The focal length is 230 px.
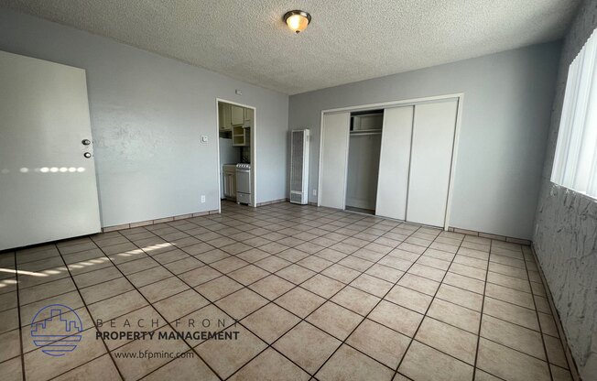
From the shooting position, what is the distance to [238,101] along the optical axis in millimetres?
4590

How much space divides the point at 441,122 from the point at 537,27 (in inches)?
53.6

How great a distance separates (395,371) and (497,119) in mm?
3519

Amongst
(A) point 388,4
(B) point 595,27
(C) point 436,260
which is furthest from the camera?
(C) point 436,260

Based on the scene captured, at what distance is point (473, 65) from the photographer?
328cm

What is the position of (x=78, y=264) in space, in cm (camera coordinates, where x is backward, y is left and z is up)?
(-230, 220, -74)

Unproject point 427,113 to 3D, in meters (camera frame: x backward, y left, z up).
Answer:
(-3.74, -2.09, 1.26)

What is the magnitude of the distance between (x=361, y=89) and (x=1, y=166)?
5.05 metres

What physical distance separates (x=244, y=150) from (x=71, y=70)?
3.79m

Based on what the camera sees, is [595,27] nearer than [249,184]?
Yes

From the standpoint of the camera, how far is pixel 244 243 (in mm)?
2984

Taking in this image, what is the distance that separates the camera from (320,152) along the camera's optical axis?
5.18m

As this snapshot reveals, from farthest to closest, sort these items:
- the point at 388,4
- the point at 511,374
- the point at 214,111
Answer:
the point at 214,111 > the point at 388,4 > the point at 511,374

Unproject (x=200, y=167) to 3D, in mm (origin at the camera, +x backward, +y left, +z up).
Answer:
(-4184, 1772, 424)

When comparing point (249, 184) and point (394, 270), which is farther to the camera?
point (249, 184)

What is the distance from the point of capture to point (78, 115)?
278 centimetres

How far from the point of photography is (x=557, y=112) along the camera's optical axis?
2.57 m

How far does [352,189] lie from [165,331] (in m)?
4.46

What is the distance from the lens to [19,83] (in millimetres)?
2416

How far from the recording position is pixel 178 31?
2797 millimetres

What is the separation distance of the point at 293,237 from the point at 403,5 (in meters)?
2.85

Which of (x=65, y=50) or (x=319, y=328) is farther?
(x=65, y=50)

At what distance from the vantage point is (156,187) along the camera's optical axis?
3.65 m
